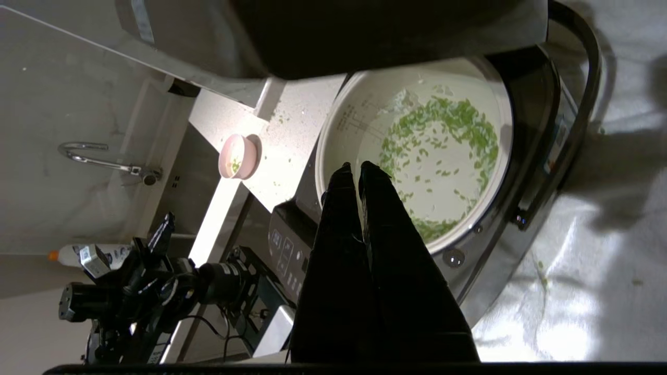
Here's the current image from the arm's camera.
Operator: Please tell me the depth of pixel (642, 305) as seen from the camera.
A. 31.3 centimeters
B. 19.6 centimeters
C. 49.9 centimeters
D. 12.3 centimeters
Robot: A.
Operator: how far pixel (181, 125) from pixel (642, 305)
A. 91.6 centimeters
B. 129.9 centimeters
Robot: B.
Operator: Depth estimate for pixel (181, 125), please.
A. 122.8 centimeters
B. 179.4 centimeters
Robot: A.
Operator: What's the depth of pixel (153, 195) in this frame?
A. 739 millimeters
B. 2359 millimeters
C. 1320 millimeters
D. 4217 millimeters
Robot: C.
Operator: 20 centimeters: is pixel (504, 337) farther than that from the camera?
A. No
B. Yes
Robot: B.
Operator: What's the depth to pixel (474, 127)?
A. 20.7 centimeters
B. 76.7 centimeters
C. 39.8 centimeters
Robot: C.
